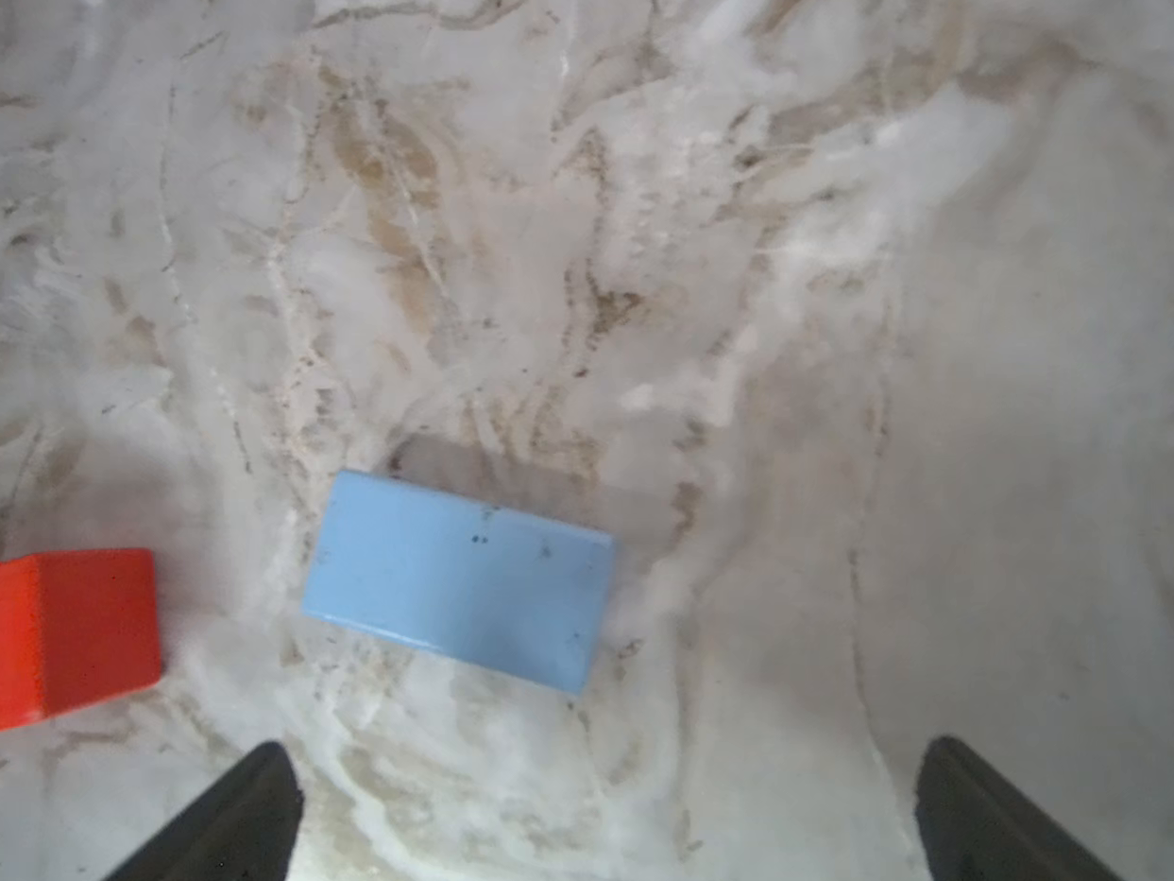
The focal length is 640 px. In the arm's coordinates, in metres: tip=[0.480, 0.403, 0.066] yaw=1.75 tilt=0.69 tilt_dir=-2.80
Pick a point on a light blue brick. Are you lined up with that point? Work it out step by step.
Light blue brick: pixel (459, 581)
Going straight down, the gripper lands at: (628, 708)
Offset right in the image ~ -0.033 m
Offset up in the image ~ 0.025 m
Image right, in the arm's axes = (cos(yaw), sin(yaw)) = (cos(1.75), sin(1.75)) = (-0.178, 0.984)
Image up, in the arm's axes = (-sin(yaw), cos(yaw)) = (-0.984, -0.178)
Move = offset right * image right + offset up * image up = -0.033 * (-0.178, 0.984) + 0.025 * (-0.984, -0.178) = (-0.019, -0.037) m
Goal = tip + move = (0.480, 0.403) + (-0.019, -0.037) = (0.461, 0.366) m
Distance to move = sqrt((-0.019)**2 + (-0.037)**2) = 0.042 m
Lined up (within 0.02 m)? 0.042 >= 0.02, so no
